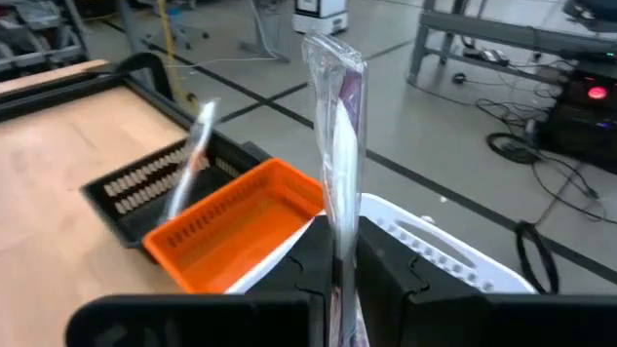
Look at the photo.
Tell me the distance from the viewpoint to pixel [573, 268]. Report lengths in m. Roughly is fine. Roughly 1.27 m from the viewpoint.
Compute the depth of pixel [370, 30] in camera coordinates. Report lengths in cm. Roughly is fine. 377 cm.
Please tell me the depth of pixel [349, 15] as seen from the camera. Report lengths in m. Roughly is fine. Depth: 4.25 m.
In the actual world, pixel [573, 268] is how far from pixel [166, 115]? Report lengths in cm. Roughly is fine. ~158 cm
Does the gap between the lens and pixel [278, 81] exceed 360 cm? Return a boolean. false
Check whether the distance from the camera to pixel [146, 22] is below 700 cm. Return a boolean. true
